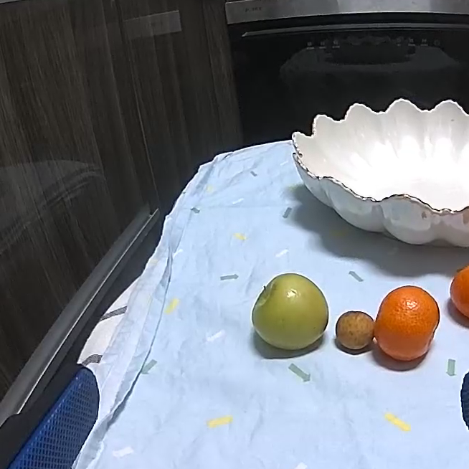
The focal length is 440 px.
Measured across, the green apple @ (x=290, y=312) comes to 4.6 cm.
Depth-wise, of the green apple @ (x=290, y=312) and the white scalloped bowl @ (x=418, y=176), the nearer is the green apple.
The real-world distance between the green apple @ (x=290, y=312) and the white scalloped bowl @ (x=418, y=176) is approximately 29.9 cm.
